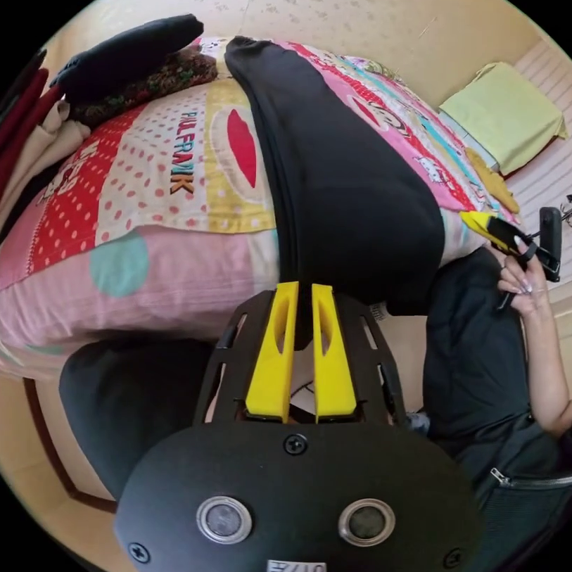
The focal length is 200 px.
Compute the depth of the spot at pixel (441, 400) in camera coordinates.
That's 10.6 inches.
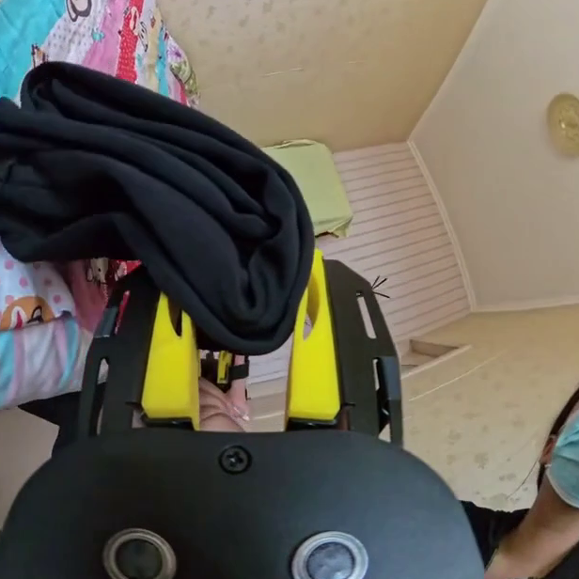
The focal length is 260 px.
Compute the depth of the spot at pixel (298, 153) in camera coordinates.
That's 102.7 inches.
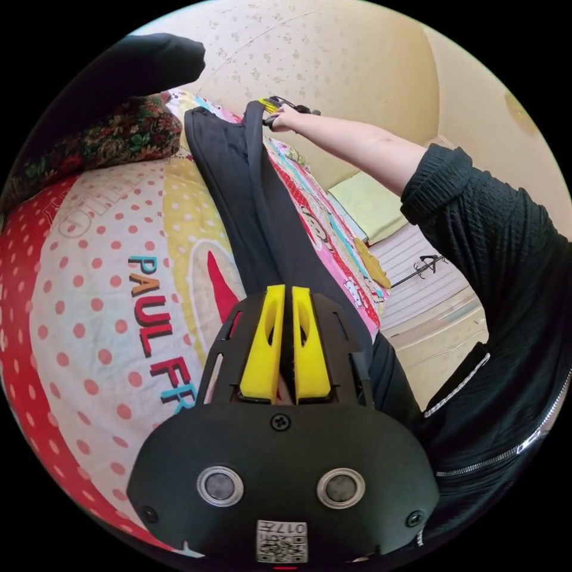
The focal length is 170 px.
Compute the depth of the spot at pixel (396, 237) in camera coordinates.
That's 93.8 inches.
